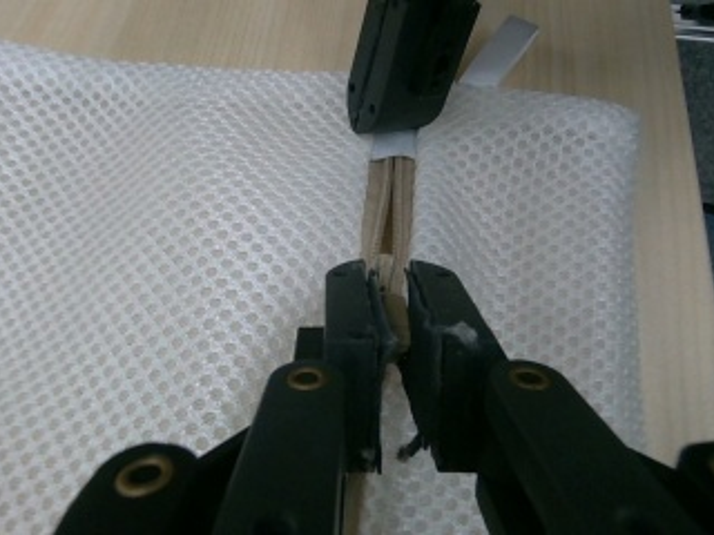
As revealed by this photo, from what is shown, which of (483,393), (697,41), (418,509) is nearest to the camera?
(483,393)

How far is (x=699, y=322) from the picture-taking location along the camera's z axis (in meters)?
0.128

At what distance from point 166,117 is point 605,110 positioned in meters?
0.128

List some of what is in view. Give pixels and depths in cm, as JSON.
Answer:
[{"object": "tan zipper", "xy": [389, 206], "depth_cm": 13.3}]

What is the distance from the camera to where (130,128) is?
14.4cm

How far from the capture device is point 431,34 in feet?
0.376

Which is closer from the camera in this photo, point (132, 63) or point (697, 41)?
point (132, 63)

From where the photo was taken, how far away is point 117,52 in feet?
0.522

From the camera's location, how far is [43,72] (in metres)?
0.149

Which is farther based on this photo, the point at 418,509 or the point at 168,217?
the point at 168,217

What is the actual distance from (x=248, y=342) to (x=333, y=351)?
55mm

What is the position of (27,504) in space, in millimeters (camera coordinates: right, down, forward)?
(-73, 53, 105)

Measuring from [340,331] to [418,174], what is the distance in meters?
0.074

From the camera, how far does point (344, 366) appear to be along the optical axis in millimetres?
72

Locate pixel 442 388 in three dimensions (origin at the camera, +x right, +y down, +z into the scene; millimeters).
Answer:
(13, 18, 71)

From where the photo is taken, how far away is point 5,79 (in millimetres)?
147

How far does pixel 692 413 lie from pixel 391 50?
11.5 cm

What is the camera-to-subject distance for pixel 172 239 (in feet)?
0.427
